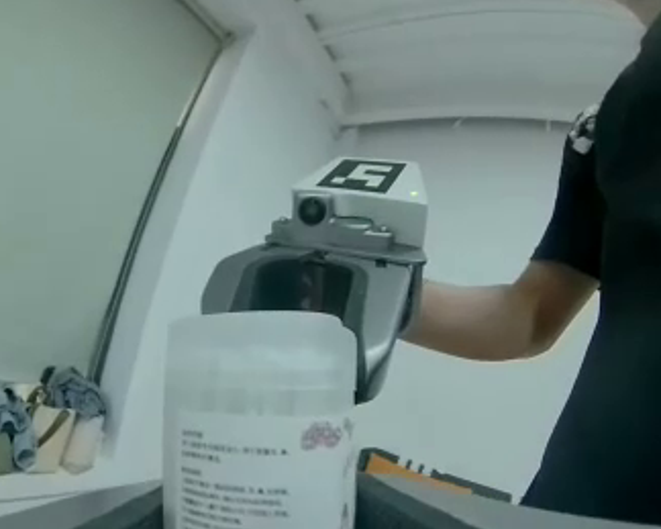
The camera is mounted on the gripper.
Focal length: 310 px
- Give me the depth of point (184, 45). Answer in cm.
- around 133.3 cm
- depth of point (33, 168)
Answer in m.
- around 0.808 m
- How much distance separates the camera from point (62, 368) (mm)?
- around 904 mm
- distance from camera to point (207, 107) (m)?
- around 1.361 m
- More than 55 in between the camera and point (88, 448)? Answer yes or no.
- no
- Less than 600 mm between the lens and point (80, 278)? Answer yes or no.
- no
